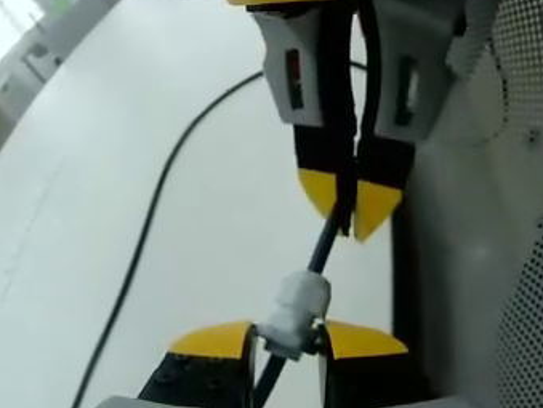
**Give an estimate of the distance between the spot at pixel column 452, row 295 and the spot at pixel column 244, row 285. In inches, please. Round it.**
6 inches.

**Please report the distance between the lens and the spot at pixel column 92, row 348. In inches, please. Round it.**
12 inches.

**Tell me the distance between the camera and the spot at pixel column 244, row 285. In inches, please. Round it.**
11 inches.

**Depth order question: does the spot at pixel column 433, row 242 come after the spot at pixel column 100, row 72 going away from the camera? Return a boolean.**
False

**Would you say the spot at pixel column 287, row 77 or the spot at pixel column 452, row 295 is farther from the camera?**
The spot at pixel column 452, row 295.

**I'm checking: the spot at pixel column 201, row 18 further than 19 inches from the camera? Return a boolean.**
True

